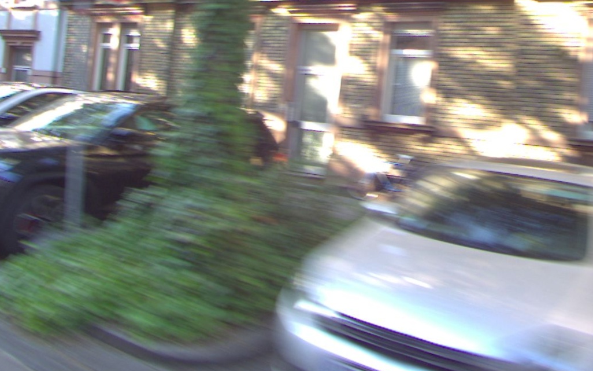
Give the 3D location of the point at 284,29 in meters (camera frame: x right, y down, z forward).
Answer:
(-0.26, -3.50, 13.21)

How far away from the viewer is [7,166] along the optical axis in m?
5.39

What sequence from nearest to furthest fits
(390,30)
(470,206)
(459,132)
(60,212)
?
(470,206), (60,212), (459,132), (390,30)

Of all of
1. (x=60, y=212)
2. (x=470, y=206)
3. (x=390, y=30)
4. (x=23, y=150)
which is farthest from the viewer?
(x=390, y=30)

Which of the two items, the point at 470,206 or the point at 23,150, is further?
the point at 23,150

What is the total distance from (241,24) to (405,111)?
7.47 m

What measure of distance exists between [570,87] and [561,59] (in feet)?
1.68

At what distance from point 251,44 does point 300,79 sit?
8516 mm

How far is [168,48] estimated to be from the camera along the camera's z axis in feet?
50.1

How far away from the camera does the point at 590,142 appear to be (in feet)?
29.8

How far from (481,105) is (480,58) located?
866 millimetres

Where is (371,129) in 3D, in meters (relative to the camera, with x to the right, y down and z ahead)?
(1.57, -1.13, 11.73)

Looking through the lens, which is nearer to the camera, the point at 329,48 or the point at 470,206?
the point at 470,206

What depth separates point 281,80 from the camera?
13262 millimetres

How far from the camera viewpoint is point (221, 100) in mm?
4751

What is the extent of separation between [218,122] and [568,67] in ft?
23.7

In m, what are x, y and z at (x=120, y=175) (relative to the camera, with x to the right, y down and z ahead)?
(-1.71, -0.10, 5.91)

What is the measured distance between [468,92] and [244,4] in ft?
22.6

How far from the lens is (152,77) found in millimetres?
15600

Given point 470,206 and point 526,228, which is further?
point 526,228

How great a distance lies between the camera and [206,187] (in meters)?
4.76

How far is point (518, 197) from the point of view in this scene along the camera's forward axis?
371 cm

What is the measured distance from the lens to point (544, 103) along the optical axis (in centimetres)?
961
